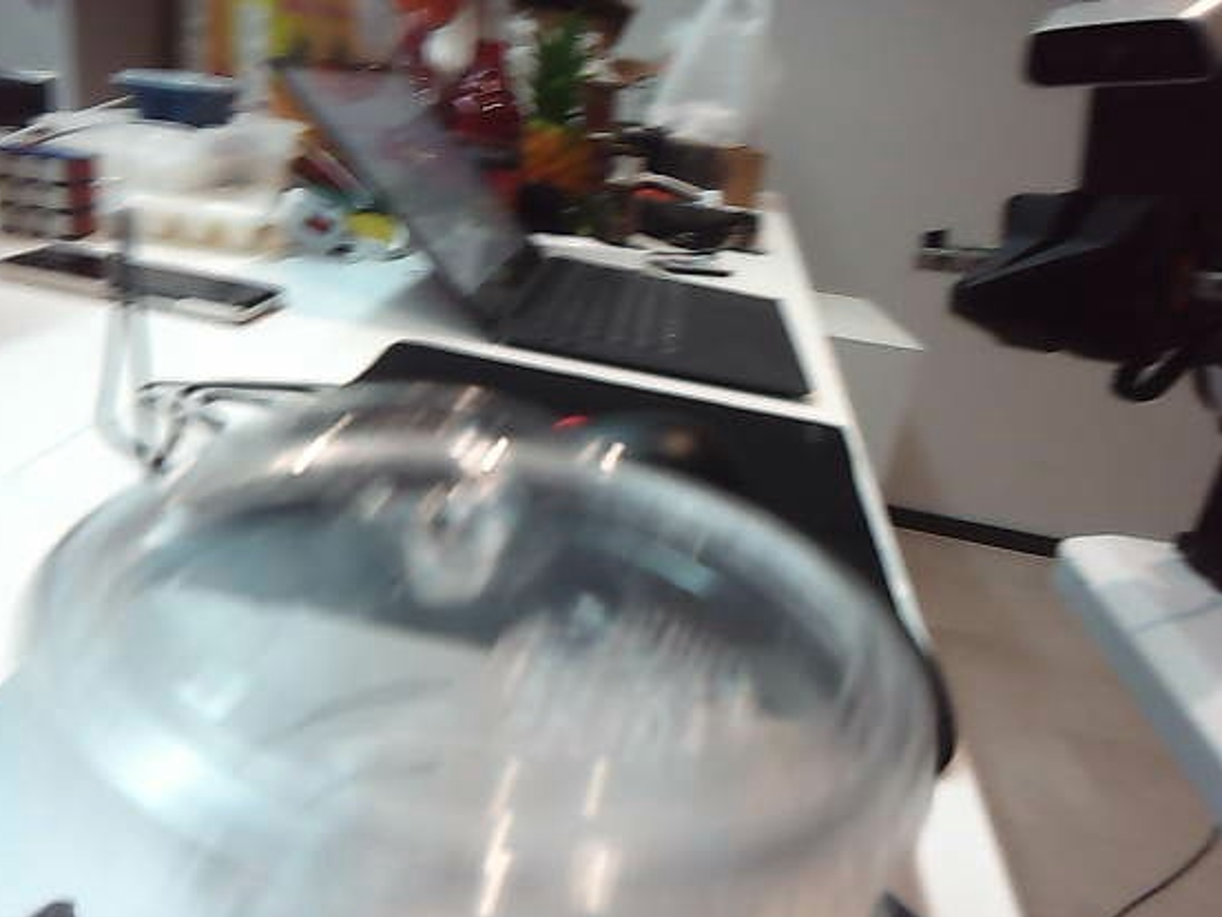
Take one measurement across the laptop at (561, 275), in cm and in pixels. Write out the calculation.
True size: about 32.4 cm
Edge pixels: (321, 130), (751, 391)
Apparent size = sqrt((751 - 321)^2 + (391 - 130)^2) = 503 px
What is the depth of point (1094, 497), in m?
2.29
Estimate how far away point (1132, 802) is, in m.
1.55
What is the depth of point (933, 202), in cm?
208.7
